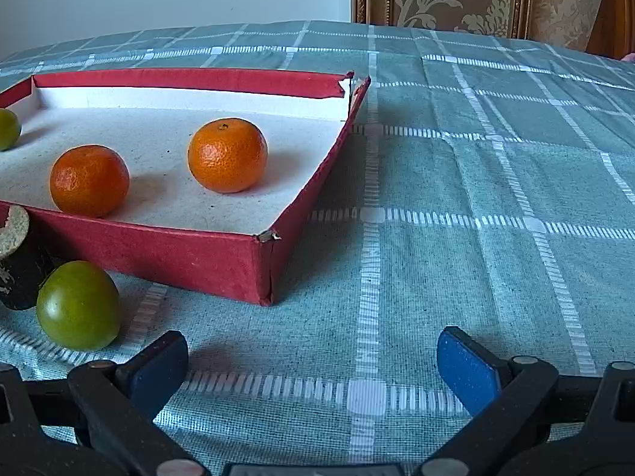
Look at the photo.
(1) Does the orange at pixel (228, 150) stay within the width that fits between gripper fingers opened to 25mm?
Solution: No
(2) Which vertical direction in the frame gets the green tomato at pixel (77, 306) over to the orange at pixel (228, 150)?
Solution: up
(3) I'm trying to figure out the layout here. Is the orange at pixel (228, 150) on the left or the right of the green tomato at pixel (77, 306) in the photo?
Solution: right
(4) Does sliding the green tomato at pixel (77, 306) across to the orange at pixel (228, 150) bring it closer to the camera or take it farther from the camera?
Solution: farther
